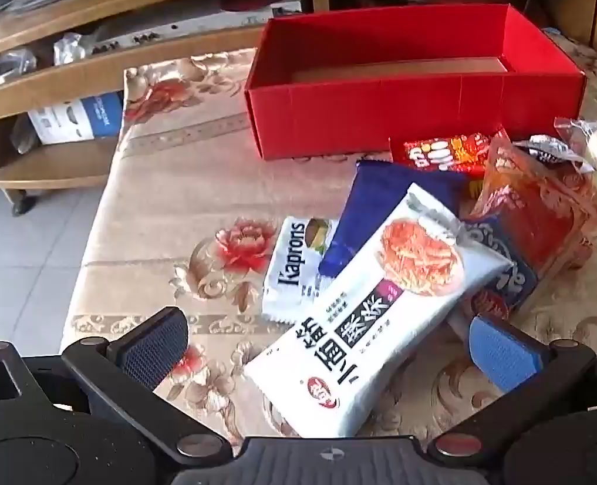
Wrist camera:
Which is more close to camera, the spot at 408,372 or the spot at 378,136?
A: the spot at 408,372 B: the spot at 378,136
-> A: the spot at 408,372
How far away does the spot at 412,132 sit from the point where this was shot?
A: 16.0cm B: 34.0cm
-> B: 34.0cm
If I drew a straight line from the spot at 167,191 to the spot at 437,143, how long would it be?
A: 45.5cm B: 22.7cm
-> B: 22.7cm
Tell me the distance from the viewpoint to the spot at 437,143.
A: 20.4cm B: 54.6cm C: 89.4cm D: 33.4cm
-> D: 33.4cm
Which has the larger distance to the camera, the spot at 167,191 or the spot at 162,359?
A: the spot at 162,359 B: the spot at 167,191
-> B: the spot at 167,191
